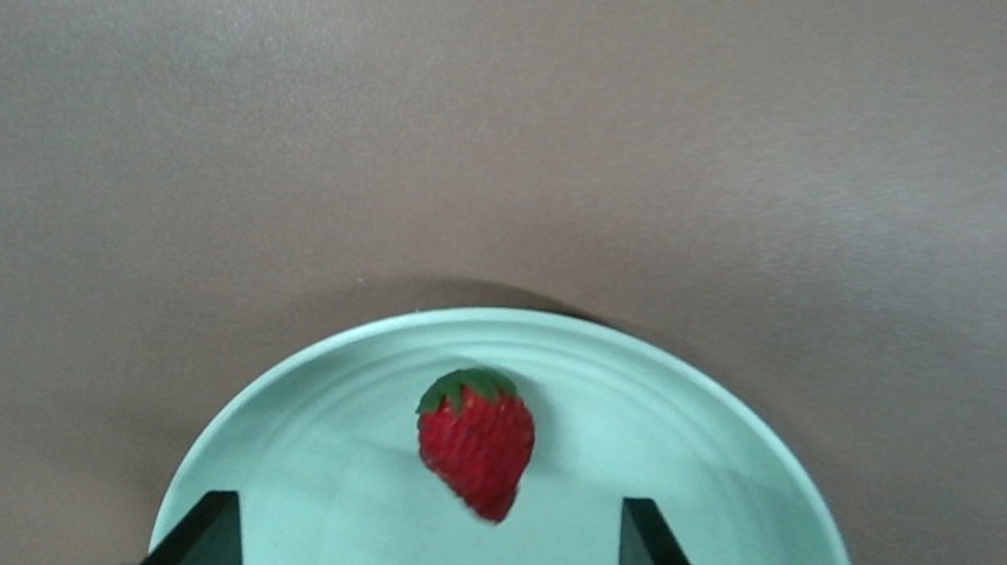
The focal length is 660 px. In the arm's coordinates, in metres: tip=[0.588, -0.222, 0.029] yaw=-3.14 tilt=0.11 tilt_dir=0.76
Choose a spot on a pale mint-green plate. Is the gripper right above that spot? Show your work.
Pale mint-green plate: pixel (360, 545)
Spot straight below the gripper: (446, 479)
Gap right in the picture ≈ -0.027 m
Gap up in the picture ≈ -0.023 m
Picture right, in the arm's axes = (cos(yaw), sin(yaw)) = (cos(-3.14), sin(-3.14)) = (-1.000, -0.002)
Picture up, in the arm's axes = (-sin(yaw), cos(yaw)) = (0.002, -1.000)
Move = gap right * picture right + gap up * picture up = -0.027 * (-1.000, -0.002) + (-0.023) * (0.002, -1.000) = (0.027, 0.023) m
New position = tip + move = (0.588, -0.222) + (0.027, 0.023) = (0.615, -0.199) m
Distance to move = sqrt(0.027^2 + 0.023^2) = 0.035 m
Lined up (within 0.02 m)? 0.035 >= 0.02, so no
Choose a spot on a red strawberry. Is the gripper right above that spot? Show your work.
Red strawberry: pixel (476, 427)
Spot straight below the gripper: (446, 479)
Gap right in the picture ≈ 0.011 m
Gap up in the picture ≈ 0.025 m
Picture right, in the arm's axes = (cos(yaw), sin(yaw)) = (cos(-3.14), sin(-3.14)) = (-1.000, -0.002)
Picture up, in the arm's axes = (-sin(yaw), cos(yaw)) = (0.002, -1.000)
Move = gap right * picture right + gap up * picture up = 0.011 * (-1.000, -0.002) + 0.025 * (0.002, -1.000) = (-0.011, -0.025) m
New position = tip + move = (0.588, -0.222) + (-0.011, -0.025) = (0.577, -0.247) m
Distance to move = sqrt((-0.011)^2 + (-0.025)^2) = 0.027 m
Lined up (within 0.02 m)? 0.027 >= 0.02, so no
